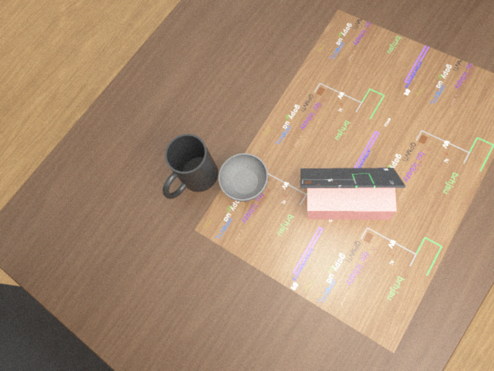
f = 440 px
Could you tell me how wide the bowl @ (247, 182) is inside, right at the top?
0.08 metres
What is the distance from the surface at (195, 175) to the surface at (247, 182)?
0.10 metres
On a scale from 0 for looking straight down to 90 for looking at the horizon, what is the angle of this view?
19 degrees
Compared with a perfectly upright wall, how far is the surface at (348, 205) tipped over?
90 degrees
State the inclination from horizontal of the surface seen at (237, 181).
0 degrees
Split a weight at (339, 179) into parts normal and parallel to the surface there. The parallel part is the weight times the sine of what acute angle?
53 degrees
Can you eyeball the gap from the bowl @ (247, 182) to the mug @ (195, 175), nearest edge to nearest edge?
0.01 metres
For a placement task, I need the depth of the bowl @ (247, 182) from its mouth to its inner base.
0.03 metres
